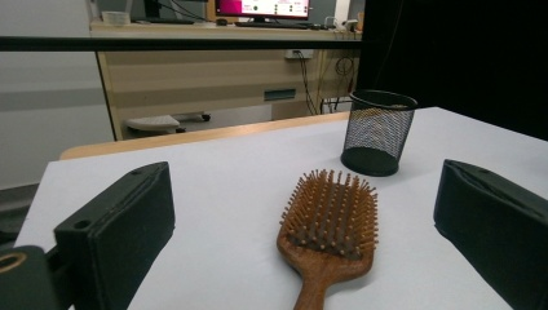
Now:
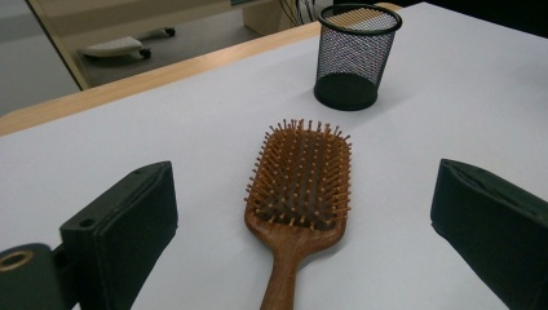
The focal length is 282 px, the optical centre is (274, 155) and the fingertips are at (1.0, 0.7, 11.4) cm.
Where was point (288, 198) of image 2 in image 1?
[320, 227]
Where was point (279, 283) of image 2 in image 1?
[309, 298]
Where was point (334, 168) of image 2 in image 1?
[361, 210]
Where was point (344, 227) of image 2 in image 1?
[371, 261]
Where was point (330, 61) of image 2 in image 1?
[357, 131]
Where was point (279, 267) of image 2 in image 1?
[309, 285]
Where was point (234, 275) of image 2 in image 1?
[262, 293]
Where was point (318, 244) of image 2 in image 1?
[346, 272]
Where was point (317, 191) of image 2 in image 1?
[346, 226]
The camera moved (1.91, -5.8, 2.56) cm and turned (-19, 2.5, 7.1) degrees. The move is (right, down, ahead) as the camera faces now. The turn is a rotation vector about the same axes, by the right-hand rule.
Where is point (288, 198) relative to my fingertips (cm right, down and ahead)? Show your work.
In image 1: (320, 227)
Lens distortion: small
With the camera's turn undone = (320, 227) rotated by (19, -2.5, -7.1) degrees = (309, 127)
Shift in y = 127 - 198 = -71 px
Pixels from centre = 127 - 155 = -28 px
Depth = (focal length · move down - pixels from centre · move ahead) / shift = (282 · (-5.8) - (-28) · 2.56) / (-71) = (-1635.6 - (-71.68)) / (-71) = -1563.92 / (-71) = 22.0 cm
Right of the camera = (x - centre x) · depth / focal length = (288 - 274) · 22.0 / 282 = 1.1 cm
Down from the camera = (y - centre y) · depth / focal length = (198 - 155) · 22.0 / 282 = 3.4 cm
Offset = (right, down, depth) - fingertips = (1.1, 3.4, 22.0) - (1.0, 0.7, 11.4) = (0.1, 2.7, 10.6) cm
Between the fingers? no
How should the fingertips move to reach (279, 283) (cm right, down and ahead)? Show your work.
In image 1: (309, 298)
Lens distortion: small
With the camera's turn undone = (309, 298) rotated by (19, -2.5, -7.1) degrees = (304, 190)
Shift in y = 190 - 283 = -93 px
Pixels from centre = 190 - 155 = 35 px
Depth = (focal length · move down - pixels from centre · move ahead) / shift = (282 · (-5.8) - 35 · 2.56) / (-93) = (-1635.6 - 89.6) / (-93) = -1725.2 / (-93) = 18.6 cm
Right of the camera = (x - centre x) · depth / focal length = (279 - 274) · 18.6 / 282 = 0.3 cm
Down from the camera = (y - centre y) · depth / focal length = (283 - 155) · 18.6 / 282 = 8.4 cm
Offset = (right, down, depth) - fingertips = (0.3, 8.4, 18.6) - (1.0, 0.7, 11.4) = (-0.7, 7.7, 7.2) cm
Between the fingers? no
